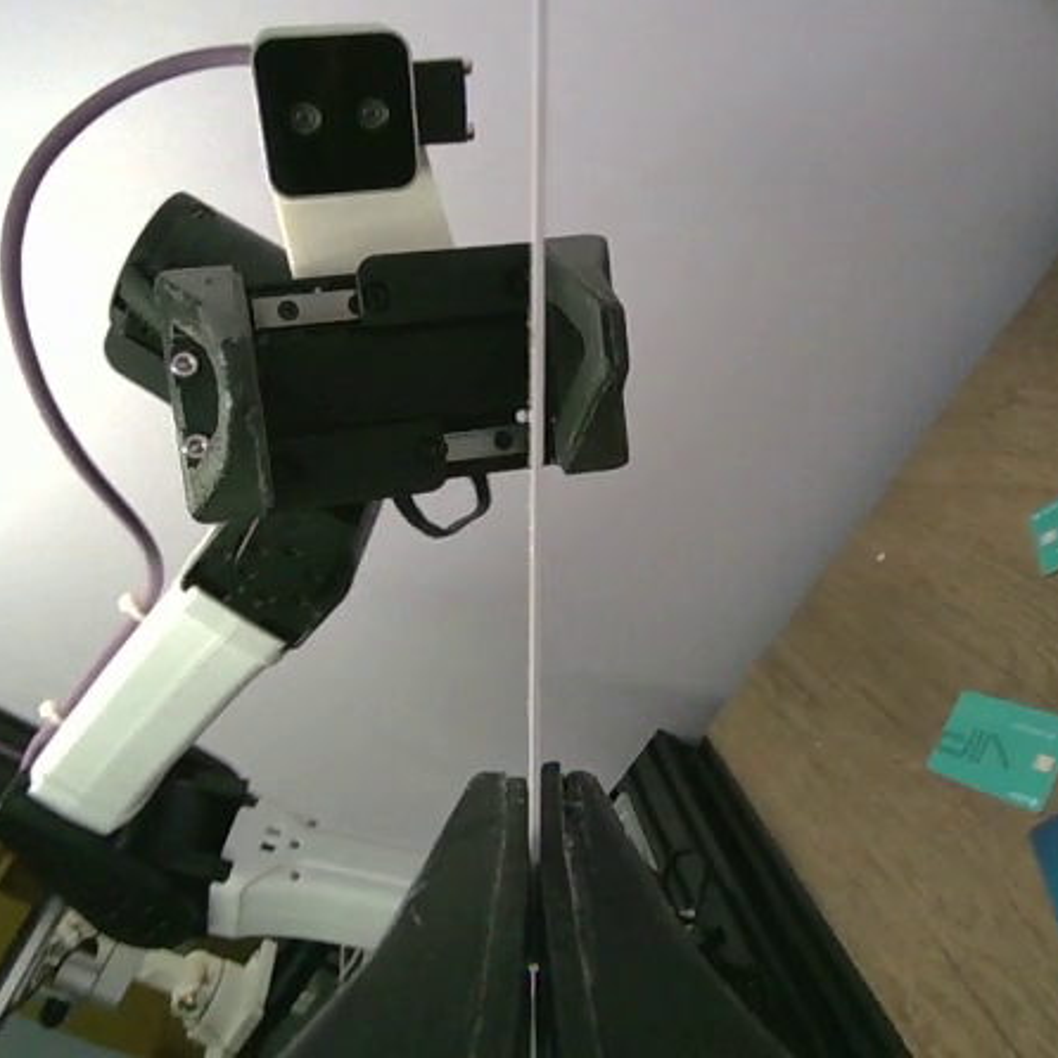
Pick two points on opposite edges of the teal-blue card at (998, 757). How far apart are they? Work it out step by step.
Actual size: about 5.4 cm
Opposite edges: (984, 793), (1019, 704)
Size in pixels = sqrt((1019 - 984)^2 + (793 - 704)^2) = 96 px
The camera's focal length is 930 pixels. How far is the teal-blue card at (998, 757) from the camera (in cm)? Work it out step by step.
Distance = focal length * actual size / size in pixels = 930 * 5.4 / 96 = 52.3 cm
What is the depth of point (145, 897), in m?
0.482
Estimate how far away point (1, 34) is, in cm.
63.3
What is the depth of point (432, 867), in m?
0.071
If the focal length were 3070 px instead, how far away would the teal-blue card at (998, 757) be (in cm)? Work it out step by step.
Distance = focal length * actual size / size in pixels = 3070 * 5.4 / 96 = 172.7 cm
